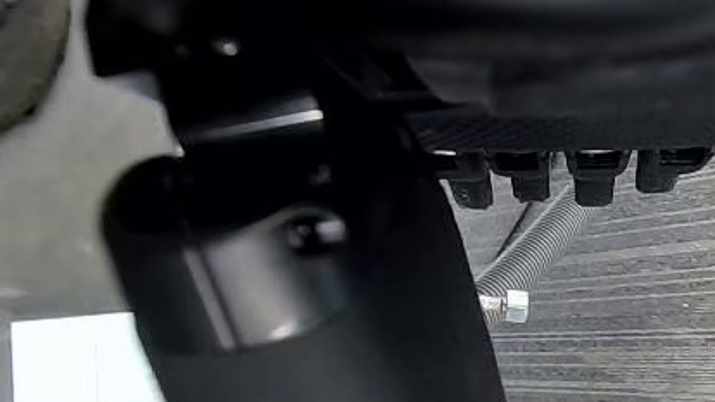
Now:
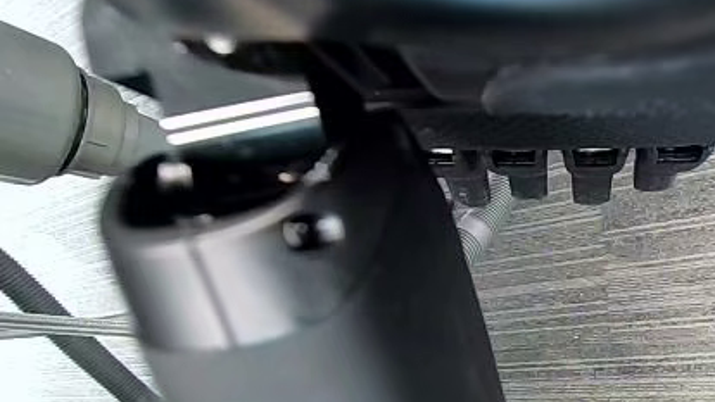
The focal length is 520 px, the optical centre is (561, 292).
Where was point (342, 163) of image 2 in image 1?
on the gripper
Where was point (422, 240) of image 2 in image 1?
on the gripper
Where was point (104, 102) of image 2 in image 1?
hidden
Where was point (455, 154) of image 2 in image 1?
on the gripper
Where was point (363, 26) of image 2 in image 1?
on the gripper
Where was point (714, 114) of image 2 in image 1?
on the gripper
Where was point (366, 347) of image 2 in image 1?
on the gripper
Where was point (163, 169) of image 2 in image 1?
on the gripper
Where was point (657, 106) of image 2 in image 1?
on the gripper
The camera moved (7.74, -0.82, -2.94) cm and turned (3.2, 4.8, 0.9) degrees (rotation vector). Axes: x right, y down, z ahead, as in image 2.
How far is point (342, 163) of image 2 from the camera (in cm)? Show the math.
Same point in image 1: it moves with the camera, so can't triangulate
Depth ≈ 5.1 cm
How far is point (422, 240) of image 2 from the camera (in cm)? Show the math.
Same point in image 1: it moves with the camera, so can't triangulate
Depth ≈ 6.0 cm
